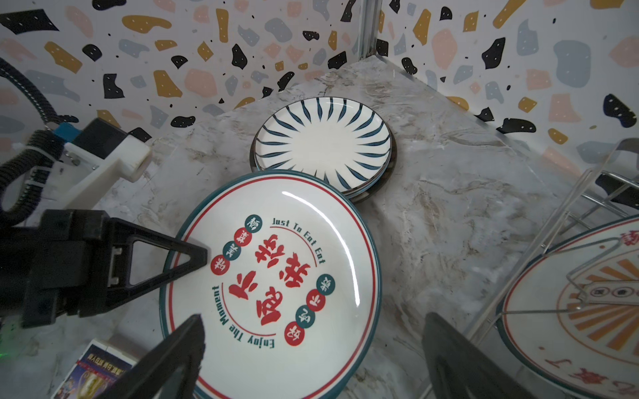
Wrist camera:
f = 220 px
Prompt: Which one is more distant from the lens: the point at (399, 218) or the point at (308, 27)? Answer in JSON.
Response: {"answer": "point at (308, 27)"}

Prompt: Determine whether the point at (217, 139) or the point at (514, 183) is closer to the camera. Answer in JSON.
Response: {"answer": "point at (514, 183)"}

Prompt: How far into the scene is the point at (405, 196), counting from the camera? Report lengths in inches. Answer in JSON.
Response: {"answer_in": 12.5}

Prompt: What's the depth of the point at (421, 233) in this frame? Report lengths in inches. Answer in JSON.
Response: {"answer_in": 11.2}

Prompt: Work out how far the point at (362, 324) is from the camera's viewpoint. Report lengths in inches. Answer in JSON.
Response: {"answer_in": 7.9}

